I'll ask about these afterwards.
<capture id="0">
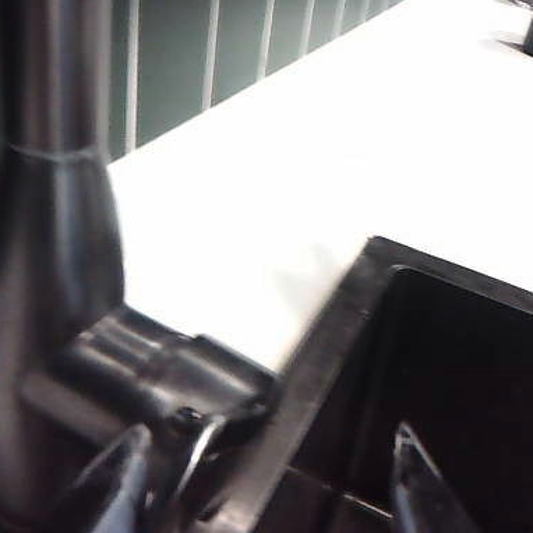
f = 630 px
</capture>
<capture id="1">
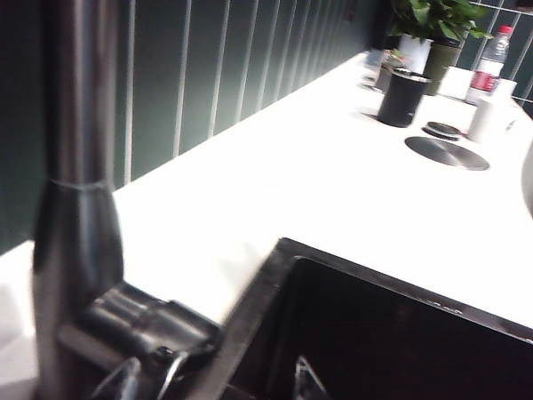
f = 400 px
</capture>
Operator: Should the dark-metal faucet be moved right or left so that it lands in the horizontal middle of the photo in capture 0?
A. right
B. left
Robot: A
